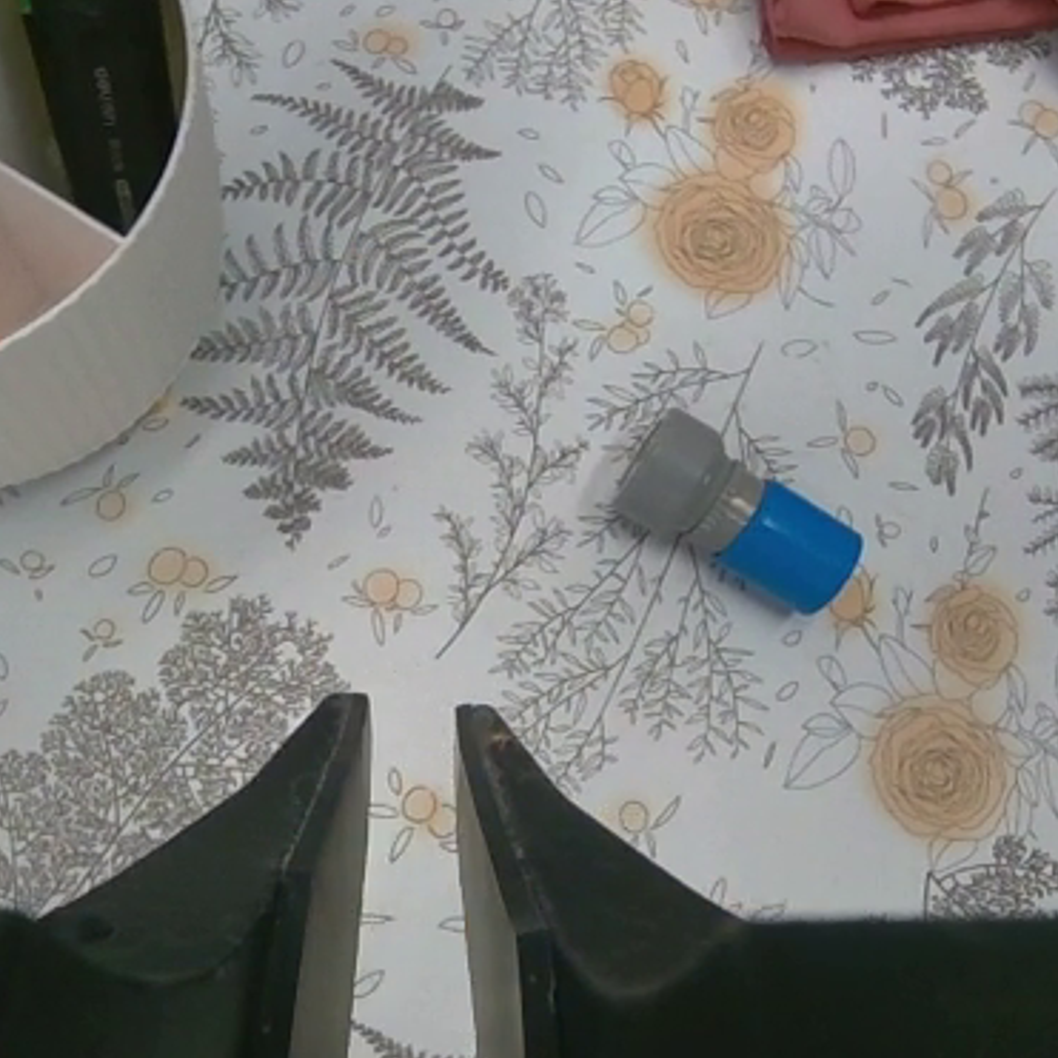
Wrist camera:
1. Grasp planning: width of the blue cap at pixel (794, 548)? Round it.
3 cm
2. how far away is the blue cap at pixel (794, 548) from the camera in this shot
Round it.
30 cm
